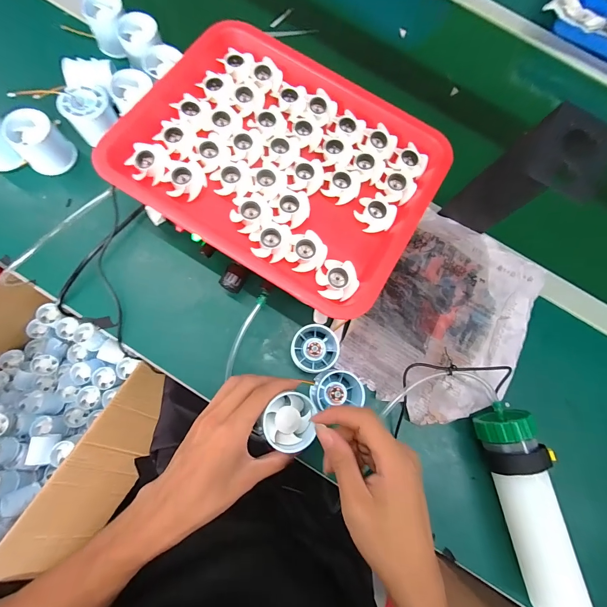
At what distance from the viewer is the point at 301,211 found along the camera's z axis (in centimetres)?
35.2

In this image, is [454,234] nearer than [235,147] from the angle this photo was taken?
No

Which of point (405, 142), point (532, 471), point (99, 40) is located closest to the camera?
point (532, 471)

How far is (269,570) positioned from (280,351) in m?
0.212

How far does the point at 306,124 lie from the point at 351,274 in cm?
19.2

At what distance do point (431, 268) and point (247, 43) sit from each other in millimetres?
365

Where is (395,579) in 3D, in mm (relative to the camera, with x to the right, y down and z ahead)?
(61, 182, 209)

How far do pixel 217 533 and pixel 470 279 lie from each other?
0.433 m

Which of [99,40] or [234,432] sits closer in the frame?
[234,432]

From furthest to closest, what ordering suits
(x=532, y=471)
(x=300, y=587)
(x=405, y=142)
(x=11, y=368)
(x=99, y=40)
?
(x=11, y=368) > (x=99, y=40) > (x=405, y=142) > (x=532, y=471) > (x=300, y=587)

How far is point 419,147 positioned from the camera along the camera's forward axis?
37.9 cm

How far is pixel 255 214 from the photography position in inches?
13.48

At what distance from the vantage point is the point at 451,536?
1.236 ft

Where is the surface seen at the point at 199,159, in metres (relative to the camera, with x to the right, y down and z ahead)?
(-0.117, -0.161, 0.354)

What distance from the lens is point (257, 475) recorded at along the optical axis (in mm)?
277

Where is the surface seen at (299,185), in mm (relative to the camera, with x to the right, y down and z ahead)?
(-5, -135, 363)

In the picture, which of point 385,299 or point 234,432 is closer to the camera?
point 234,432

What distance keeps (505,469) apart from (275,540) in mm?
257

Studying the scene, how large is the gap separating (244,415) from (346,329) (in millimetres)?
176

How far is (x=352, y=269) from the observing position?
0.334m

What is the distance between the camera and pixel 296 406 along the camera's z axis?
0.304 metres

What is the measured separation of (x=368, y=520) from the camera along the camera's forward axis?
0.706 ft

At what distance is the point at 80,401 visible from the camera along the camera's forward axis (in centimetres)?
72.7
